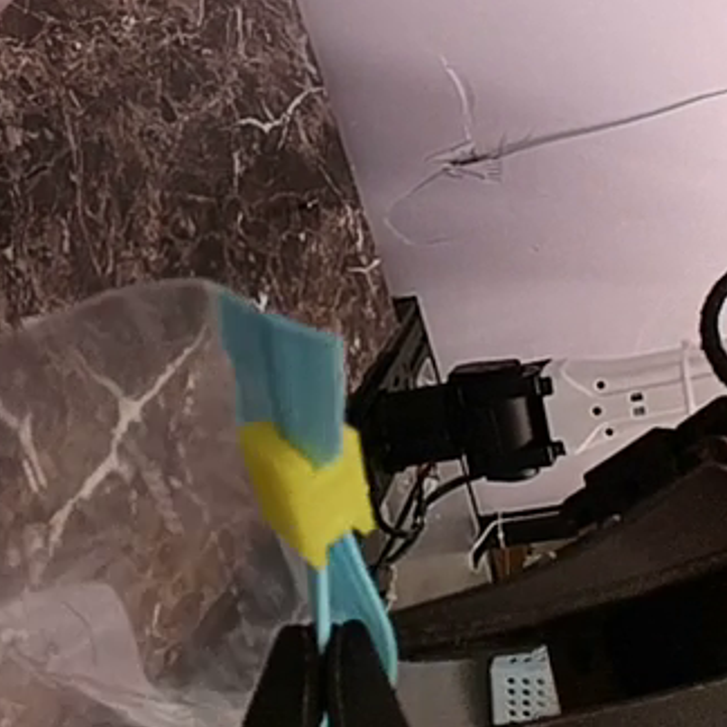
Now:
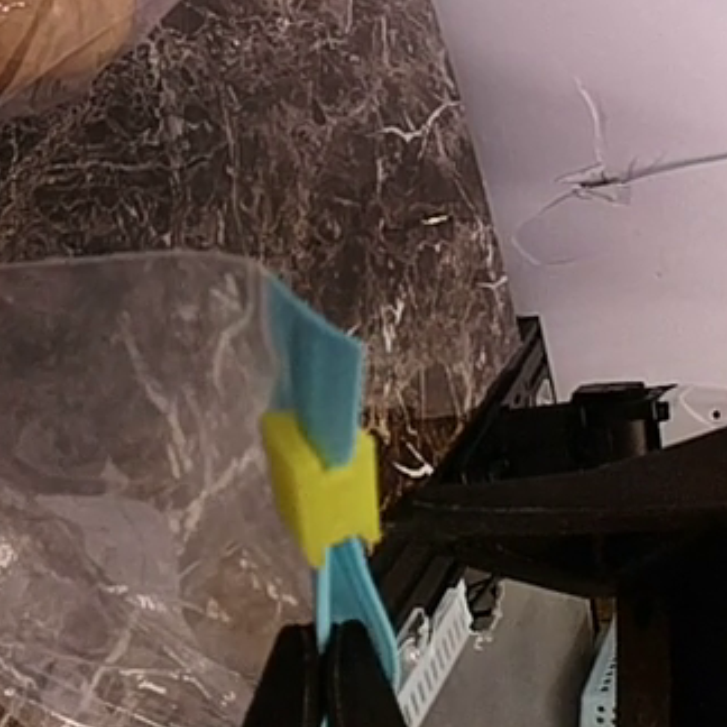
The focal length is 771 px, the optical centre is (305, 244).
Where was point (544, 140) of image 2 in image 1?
[411, 120]
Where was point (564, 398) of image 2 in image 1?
[443, 378]
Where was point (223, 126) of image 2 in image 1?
[65, 133]
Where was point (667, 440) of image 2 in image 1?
[553, 418]
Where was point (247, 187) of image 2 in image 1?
[93, 192]
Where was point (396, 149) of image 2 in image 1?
[253, 140]
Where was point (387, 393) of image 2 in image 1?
hidden
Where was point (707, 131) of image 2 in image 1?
[577, 104]
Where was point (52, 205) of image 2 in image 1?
out of view
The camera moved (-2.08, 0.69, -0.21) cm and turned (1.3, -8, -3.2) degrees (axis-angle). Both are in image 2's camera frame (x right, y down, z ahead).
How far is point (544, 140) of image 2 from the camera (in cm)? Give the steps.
Same point in image 1: (411, 120)
Lens distortion: too large to triangulate
Depth ~ 74.0 cm
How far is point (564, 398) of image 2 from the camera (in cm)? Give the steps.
Same point in image 1: (443, 378)
Lens distortion: too large to triangulate
Depth ~ 79.1 cm
